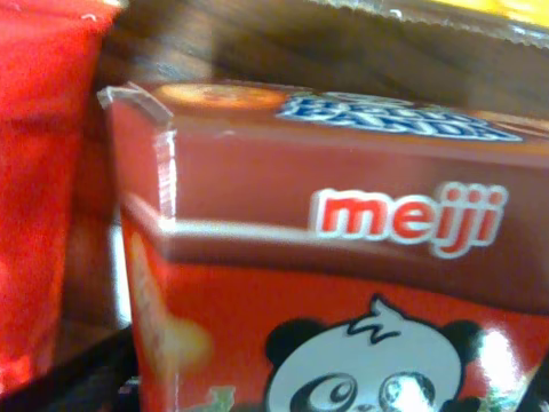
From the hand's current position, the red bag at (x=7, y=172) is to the left.
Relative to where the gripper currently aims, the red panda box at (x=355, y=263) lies 0.006 meters to the right and 0.042 meters up.
